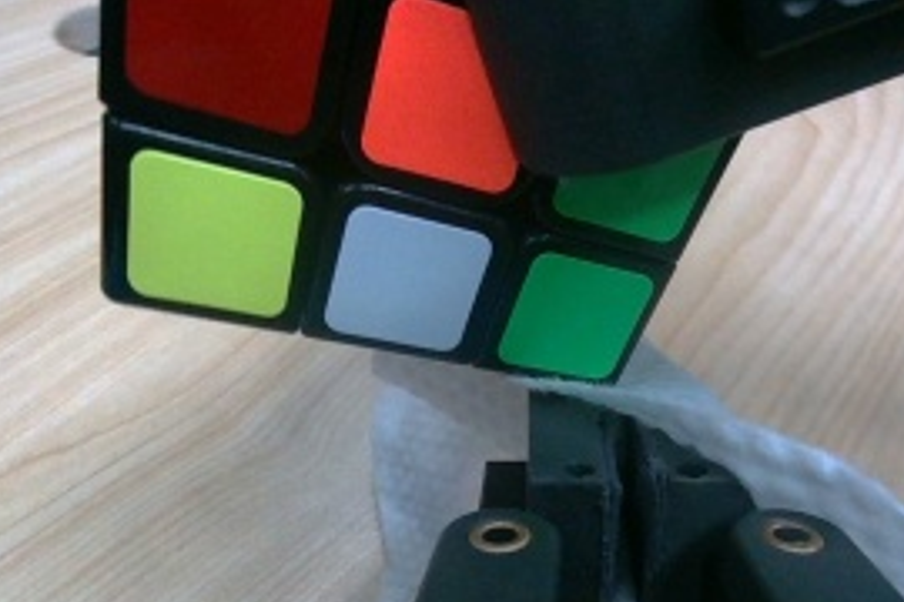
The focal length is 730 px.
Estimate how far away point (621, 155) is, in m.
0.06
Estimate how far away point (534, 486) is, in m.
0.08
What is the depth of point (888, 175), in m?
0.31
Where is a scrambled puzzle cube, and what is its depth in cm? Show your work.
Location: (326, 205)
Edges: (104, 119), (694, 225)
Size in the image = sqrt((694 - 104)^2 + (225 - 119)^2) = 599 px
Actual size ≈ 5.5 cm
Depth = focal length * actual size / size in the image = 730 * 5.5 / 599 = 6.7 cm
